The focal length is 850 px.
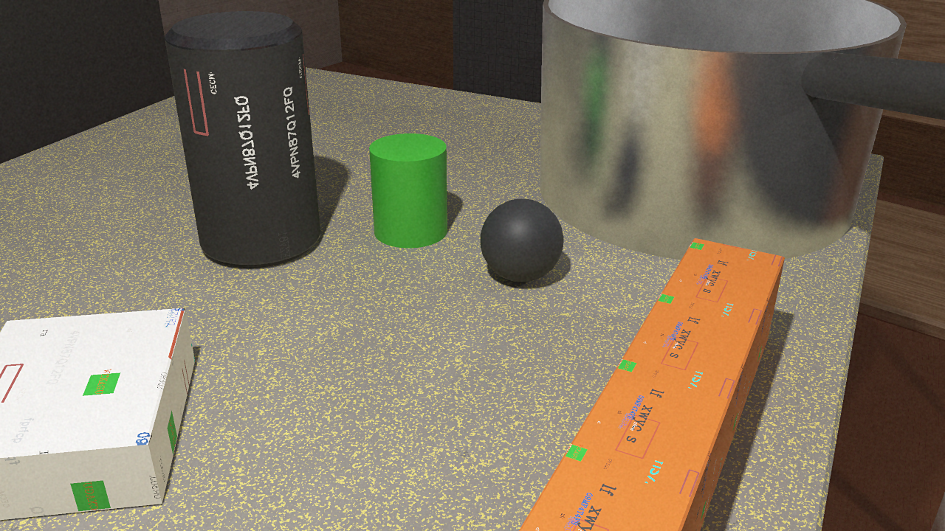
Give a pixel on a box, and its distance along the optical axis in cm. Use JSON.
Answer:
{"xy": [91, 410], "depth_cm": 30.5}

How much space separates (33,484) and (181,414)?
0.213ft

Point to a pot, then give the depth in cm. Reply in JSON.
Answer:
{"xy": [719, 117], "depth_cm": 42.3}

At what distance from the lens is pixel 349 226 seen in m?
0.500

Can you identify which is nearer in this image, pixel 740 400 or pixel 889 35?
pixel 740 400

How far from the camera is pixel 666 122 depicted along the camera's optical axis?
17.02 inches

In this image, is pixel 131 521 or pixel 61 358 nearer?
pixel 131 521

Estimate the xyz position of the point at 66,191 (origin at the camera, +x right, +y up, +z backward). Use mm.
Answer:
(-258, 47, -543)

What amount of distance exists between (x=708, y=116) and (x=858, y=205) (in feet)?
0.544

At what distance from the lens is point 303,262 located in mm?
462

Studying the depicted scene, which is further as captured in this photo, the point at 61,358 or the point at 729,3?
the point at 729,3

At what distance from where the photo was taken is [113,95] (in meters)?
0.822

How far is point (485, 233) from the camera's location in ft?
1.408

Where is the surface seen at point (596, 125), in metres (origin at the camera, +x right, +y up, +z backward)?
(0.067, 0.075, -0.458)

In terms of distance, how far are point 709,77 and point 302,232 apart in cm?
22.3

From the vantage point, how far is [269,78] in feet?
1.344

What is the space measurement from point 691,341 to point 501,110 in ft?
1.316

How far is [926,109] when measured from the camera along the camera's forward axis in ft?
1.130

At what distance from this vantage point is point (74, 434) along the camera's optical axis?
0.294 m
